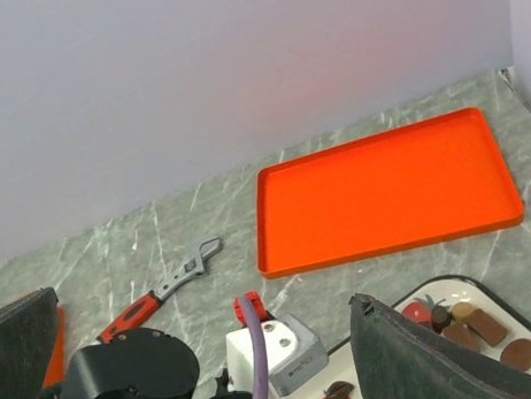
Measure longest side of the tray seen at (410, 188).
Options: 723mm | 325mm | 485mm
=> 325mm
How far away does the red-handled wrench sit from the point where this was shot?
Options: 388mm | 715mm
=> 715mm
